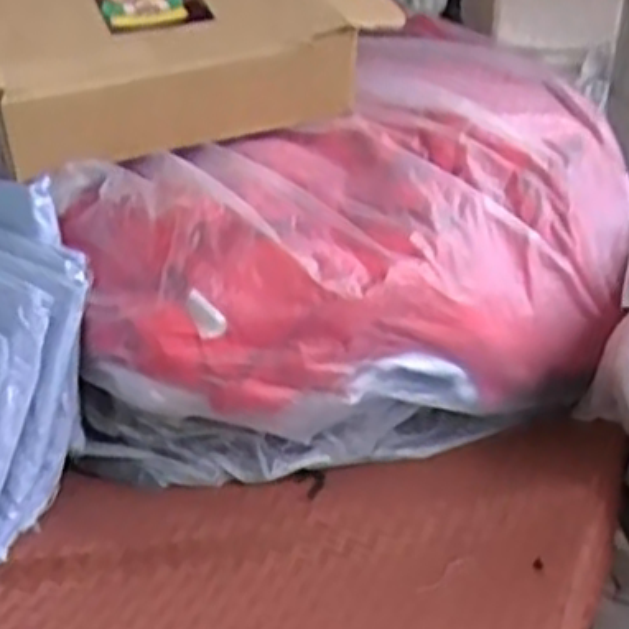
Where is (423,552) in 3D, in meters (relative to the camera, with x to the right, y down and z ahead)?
(0.080, 0.173, 0.737)

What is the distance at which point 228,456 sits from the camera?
2.542ft

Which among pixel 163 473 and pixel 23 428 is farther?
pixel 163 473

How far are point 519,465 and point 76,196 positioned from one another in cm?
39.6

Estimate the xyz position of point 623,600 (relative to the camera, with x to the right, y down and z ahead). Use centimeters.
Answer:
(37.7, 34.8, 122.8)

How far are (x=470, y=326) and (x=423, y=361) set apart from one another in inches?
1.64

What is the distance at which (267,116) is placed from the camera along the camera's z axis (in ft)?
2.651

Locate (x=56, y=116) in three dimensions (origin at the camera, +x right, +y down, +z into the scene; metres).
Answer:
(-0.187, -0.143, 0.760)

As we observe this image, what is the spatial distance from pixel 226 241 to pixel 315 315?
7.9 centimetres

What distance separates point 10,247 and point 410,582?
0.363 m

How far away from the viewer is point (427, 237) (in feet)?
2.434

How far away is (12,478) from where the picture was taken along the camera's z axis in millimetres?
697

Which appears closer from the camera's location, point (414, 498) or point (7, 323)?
point (7, 323)

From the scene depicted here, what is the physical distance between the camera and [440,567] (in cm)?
72.3

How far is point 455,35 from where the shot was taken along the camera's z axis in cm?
98.9

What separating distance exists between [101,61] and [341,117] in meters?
0.188

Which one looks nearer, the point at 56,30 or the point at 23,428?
the point at 23,428

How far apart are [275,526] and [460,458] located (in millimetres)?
165

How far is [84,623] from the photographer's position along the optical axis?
0.674 m

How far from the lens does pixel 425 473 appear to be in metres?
0.792

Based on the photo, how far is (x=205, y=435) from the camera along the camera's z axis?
772 millimetres
